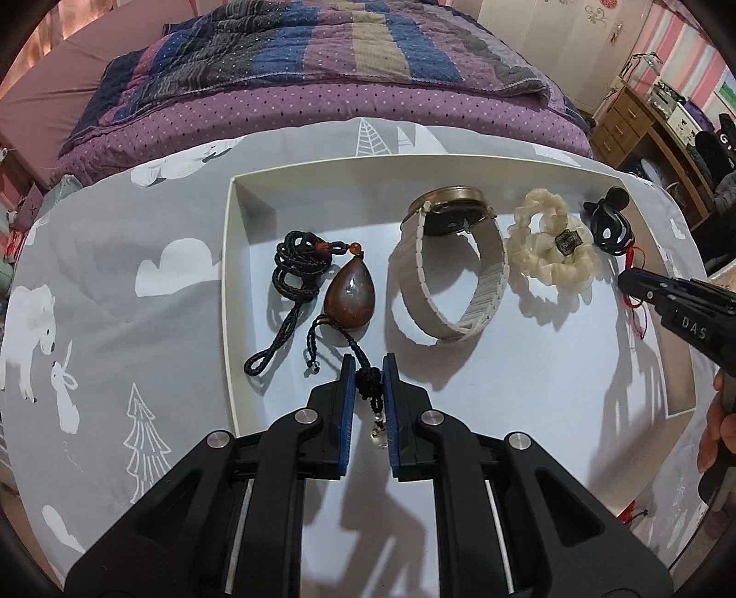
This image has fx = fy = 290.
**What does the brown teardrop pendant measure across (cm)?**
2.3 cm

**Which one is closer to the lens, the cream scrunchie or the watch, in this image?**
The watch

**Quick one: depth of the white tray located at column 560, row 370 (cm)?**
13.9 cm

